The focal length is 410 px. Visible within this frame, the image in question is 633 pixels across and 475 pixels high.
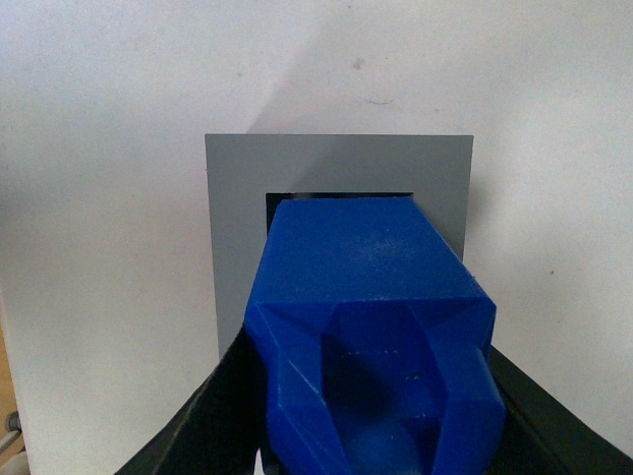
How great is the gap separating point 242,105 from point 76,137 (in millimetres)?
87

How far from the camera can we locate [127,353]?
0.233 m

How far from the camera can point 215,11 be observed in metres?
0.201

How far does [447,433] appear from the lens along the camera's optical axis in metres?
0.062

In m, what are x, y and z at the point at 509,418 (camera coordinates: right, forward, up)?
(0.034, 0.070, -0.032)

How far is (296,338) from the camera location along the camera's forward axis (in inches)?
2.73

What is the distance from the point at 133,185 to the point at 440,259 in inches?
7.08

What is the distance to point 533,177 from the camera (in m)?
0.226

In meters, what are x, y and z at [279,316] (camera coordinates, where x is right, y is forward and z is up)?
(-0.007, 0.072, -0.014)

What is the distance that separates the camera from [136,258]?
0.222 m

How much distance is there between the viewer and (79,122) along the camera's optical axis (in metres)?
0.207

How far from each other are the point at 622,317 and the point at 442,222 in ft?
0.615

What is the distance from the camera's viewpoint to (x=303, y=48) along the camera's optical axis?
0.206 meters

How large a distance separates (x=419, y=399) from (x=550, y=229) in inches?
7.93

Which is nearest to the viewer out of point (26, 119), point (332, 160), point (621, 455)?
point (621, 455)

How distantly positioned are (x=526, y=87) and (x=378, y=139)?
0.134 m

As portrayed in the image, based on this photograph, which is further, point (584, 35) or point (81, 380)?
point (81, 380)

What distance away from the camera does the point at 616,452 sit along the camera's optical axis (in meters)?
0.063

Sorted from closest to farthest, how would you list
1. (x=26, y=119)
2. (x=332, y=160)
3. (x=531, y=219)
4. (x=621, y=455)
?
(x=621, y=455)
(x=332, y=160)
(x=26, y=119)
(x=531, y=219)

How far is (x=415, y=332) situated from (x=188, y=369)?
0.198m

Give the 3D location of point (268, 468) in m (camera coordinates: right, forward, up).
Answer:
(-0.010, 0.079, -0.046)

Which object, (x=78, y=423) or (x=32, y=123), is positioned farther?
(x=78, y=423)

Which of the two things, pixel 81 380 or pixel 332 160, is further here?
pixel 81 380
